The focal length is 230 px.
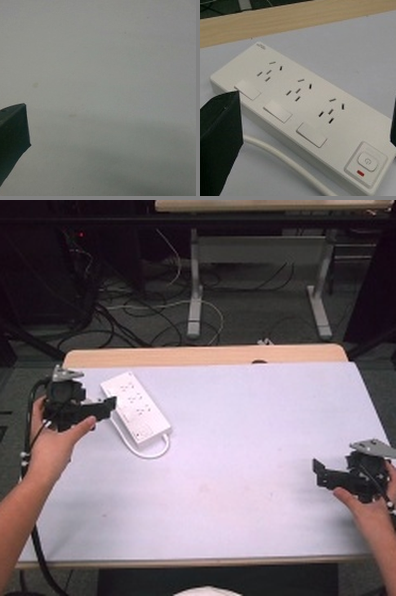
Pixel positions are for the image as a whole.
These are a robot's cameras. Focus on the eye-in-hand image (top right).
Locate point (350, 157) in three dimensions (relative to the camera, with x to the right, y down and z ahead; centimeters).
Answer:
(5.0, 5.6, 21.5)

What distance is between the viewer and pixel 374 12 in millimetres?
430

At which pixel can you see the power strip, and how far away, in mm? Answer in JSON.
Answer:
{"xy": [305, 115], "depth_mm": 242}

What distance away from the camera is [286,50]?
1.099ft

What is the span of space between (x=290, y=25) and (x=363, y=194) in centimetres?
29.9

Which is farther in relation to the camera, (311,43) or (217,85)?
(311,43)

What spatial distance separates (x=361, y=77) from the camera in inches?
12.15

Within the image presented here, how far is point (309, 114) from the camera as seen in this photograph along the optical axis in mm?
242

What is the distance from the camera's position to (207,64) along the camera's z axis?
31.4cm

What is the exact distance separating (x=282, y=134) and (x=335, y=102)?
68 millimetres

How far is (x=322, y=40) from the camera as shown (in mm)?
350

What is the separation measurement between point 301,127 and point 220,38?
22.9 cm

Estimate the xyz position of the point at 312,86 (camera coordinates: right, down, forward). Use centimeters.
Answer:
(1.7, -1.3, 26.5)

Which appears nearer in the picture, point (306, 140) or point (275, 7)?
point (306, 140)

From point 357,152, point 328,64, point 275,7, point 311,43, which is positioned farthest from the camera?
point 275,7

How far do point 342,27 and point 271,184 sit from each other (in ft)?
0.870

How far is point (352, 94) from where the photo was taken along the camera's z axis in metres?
0.291

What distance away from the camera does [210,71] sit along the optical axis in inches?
12.07
